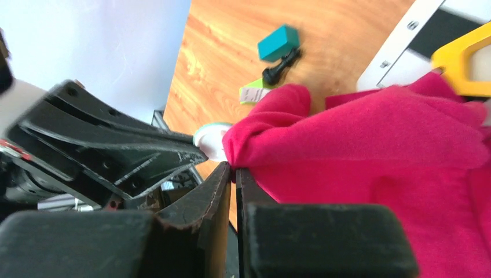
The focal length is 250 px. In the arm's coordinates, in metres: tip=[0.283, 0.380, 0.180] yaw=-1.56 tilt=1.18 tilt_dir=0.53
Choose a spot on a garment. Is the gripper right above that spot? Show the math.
Garment: pixel (377, 145)
Where the gripper would land: (286, 164)
Error right in the image ≈ 0.055 m
Error up in the image ≈ 0.012 m
Image right, in the arm's axes = (cos(yaw), sin(yaw)) = (cos(-1.56), sin(-1.56)) = (0.011, -1.000)
Image up, in the arm's axes = (-sin(yaw), cos(yaw)) = (1.000, 0.011)
Move = error right × image right + error up × image up = 0.055 × (0.011, -1.000) + 0.012 × (1.000, 0.011) = (0.013, -0.055) m
Goal = tip + move = (0.283, 0.380) + (0.013, -0.055) = (0.296, 0.325) m
Length of the move = √(0.013² + (-0.055)²) = 0.057 m
Lined up (within 0.02 m)? 0.057 ≥ 0.02, so no
